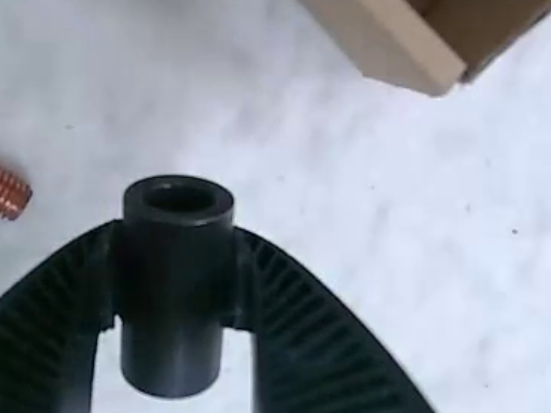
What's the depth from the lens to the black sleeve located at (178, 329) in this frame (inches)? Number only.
4.5
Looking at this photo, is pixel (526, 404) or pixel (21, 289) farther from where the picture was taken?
pixel (526, 404)
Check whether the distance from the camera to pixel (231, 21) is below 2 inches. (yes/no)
No
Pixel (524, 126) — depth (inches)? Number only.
6.4
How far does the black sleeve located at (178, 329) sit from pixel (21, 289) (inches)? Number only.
1.1
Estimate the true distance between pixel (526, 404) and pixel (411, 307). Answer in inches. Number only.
1.6
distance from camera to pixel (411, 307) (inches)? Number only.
6.6
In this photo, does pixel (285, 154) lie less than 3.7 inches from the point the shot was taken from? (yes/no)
No
